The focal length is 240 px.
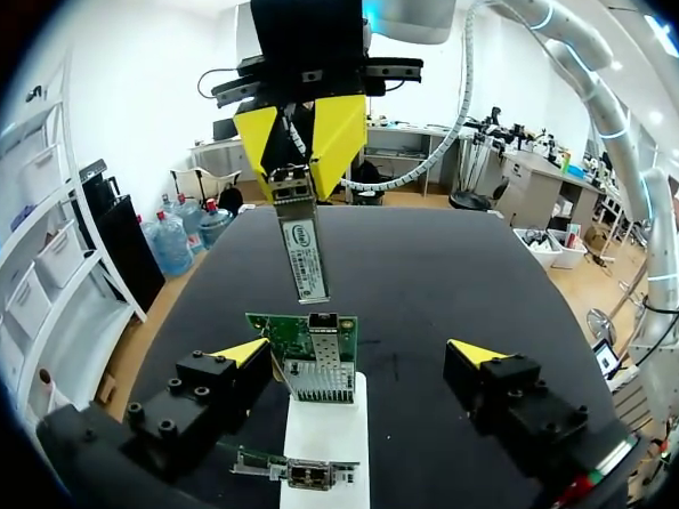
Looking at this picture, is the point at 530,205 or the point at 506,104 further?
the point at 506,104

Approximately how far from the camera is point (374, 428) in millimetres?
192

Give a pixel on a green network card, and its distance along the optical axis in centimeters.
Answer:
(309, 346), 14.4 centimeters

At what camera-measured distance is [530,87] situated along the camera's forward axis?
1676 mm

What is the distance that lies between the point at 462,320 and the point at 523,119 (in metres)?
3.16

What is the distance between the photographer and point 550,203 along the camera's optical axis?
53.48 inches

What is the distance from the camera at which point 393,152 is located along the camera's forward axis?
2.41 m

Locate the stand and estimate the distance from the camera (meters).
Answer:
[322, 431], 0.188 meters

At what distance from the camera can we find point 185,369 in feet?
0.21

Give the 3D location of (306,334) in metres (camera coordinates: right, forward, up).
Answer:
(-0.020, 0.138, -0.048)

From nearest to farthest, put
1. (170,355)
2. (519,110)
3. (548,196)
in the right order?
(170,355) < (548,196) < (519,110)

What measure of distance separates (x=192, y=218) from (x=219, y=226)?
1.411 feet

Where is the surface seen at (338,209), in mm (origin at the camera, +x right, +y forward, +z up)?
(-3, 567, 107)

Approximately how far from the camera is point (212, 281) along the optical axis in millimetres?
376

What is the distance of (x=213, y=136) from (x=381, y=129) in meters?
1.77

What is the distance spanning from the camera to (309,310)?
0.33 m

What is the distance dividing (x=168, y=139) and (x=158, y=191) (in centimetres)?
53.3

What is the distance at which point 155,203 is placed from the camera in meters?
1.73

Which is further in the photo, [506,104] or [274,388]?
[506,104]
